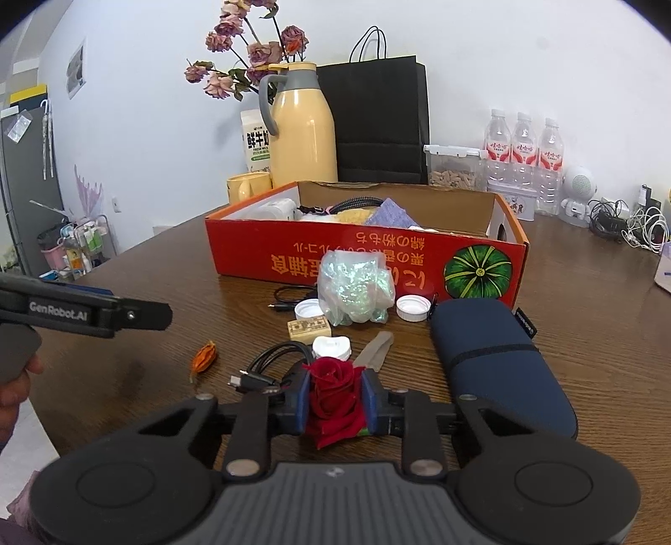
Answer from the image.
1. Which sits closer to the camera, the navy pouch at (495, 356) or the orange dried flower at (206, 354), in this frame? Tell me briefly.
Closer: the navy pouch
2. Measure how much further back point (432, 223) is relative to the small yellow block at (308, 327). Tell me briefly.
Around 212 mm, I think.
3. Compute the depth of the red rose at (333, 398) in camera coordinates. Answer in a sentence.
It's about 134 mm away.
4. In this photo, does the wooden table at (587, 327) lie less than 100 mm from the point the shot was taken from? Write 1 for yes and 0 for no.
0
5. Is the shiny plastic bag at (357, 289) more than 130 mm from where the picture was taken? Write 1 for yes and 0 for no.
1
6. Measure how far the wooden table at (587, 327) and the red rose at (333, 398) are from each other. Tell me briefly.
Estimated: 263 mm.
